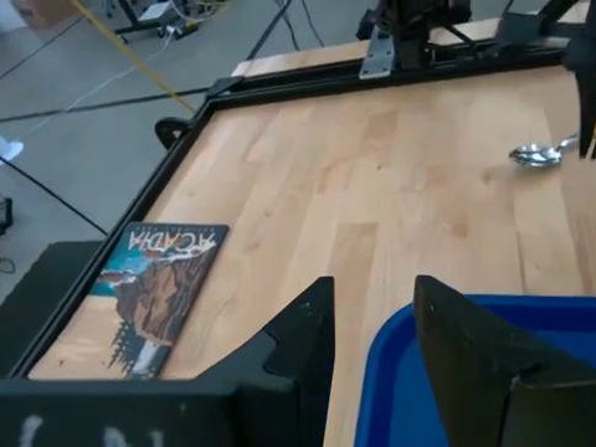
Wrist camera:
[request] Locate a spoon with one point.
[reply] (543, 153)
